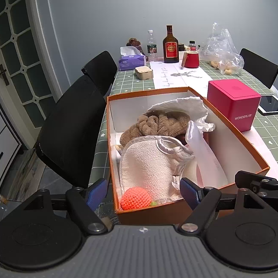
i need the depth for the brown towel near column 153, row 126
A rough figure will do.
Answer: about 30 cm
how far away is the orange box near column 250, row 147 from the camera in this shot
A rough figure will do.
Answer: about 21 cm
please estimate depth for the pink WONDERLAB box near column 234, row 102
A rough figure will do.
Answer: about 32 cm
